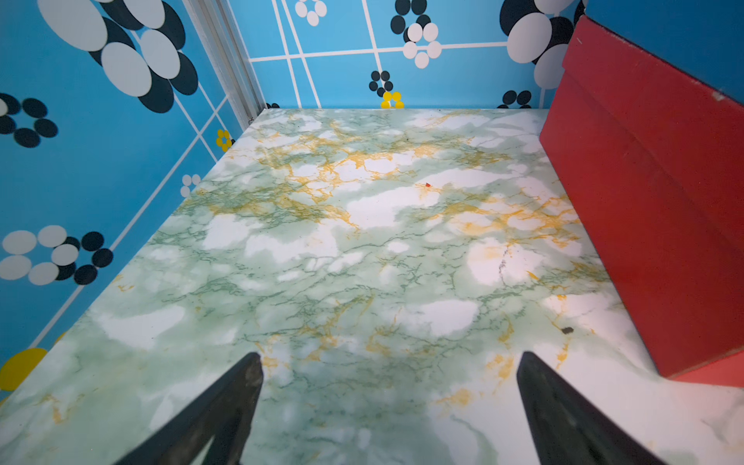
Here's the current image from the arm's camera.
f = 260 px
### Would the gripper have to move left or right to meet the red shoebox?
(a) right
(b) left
a

